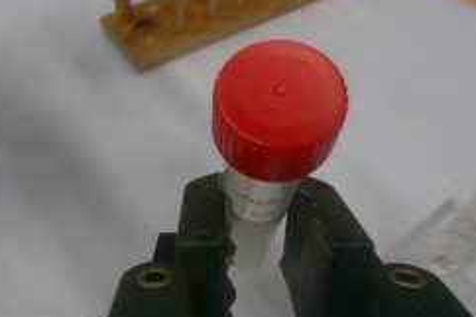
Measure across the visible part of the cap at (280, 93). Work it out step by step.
Real size ≈ 2.0 cm
Opposite edges: (280, 40), (280, 180)
Size in the image = 180 - 40 = 140 px
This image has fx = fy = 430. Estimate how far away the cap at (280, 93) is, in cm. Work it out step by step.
Distance from the camera = focal length × real size / size in the image = 430 × 2.0 / 140 = 6.1 cm
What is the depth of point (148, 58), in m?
0.332
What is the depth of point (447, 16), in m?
0.382
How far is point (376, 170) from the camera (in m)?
0.281
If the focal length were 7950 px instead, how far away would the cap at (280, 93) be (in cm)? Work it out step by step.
Distance from the camera = focal length × real size / size in the image = 7950 × 2.0 / 140 = 113.6 cm
